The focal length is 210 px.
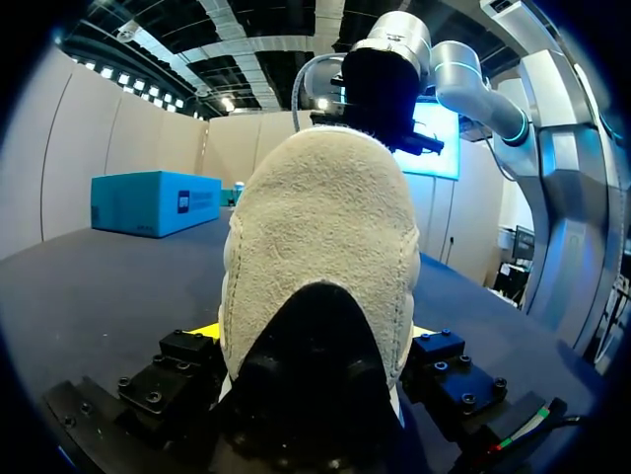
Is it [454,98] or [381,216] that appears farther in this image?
[454,98]

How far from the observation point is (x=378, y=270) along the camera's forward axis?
6.5 centimetres

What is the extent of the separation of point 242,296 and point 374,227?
0.050 m

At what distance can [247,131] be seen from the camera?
89.37 inches

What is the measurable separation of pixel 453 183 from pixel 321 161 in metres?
2.559

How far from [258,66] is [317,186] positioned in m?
4.749

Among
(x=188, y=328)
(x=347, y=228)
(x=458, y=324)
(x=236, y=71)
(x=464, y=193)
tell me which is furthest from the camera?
(x=236, y=71)

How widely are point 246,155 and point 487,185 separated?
303.7 cm

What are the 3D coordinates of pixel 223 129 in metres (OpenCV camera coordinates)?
(-1.217, -1.499, 2.323)

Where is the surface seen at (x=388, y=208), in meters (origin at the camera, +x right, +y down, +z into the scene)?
(0.027, -0.012, 0.070)

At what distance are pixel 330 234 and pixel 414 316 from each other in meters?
0.184

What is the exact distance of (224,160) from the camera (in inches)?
93.99

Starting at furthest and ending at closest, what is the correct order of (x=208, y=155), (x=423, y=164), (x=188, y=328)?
(x=208, y=155) → (x=423, y=164) → (x=188, y=328)

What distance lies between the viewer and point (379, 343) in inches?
2.39

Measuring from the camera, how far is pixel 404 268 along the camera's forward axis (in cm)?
6.7

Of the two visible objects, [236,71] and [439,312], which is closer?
[439,312]

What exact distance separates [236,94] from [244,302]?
5.867m

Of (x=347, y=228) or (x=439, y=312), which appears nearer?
(x=347, y=228)

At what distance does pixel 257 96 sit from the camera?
411.1 cm

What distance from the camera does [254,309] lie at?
0.063 m

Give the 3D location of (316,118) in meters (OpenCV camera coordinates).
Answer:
(0.003, -0.125, 0.187)

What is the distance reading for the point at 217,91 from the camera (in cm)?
386.7

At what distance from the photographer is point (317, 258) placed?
0.214ft
